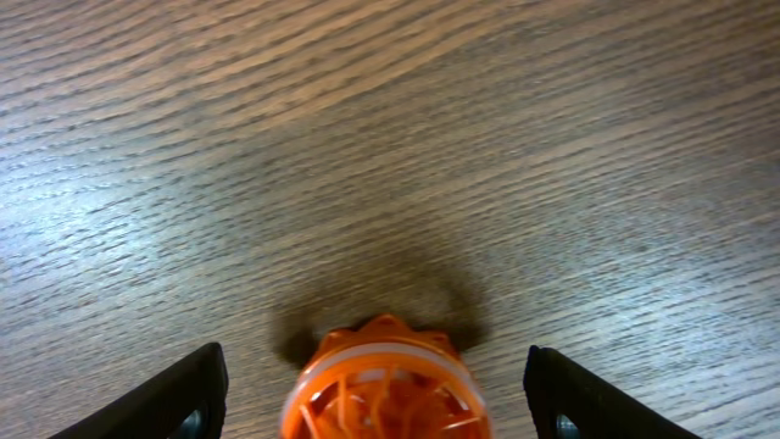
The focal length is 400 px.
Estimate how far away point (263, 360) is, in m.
0.113
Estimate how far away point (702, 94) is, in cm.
10.1
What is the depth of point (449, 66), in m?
0.100
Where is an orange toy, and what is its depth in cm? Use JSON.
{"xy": [385, 388], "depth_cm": 8.5}
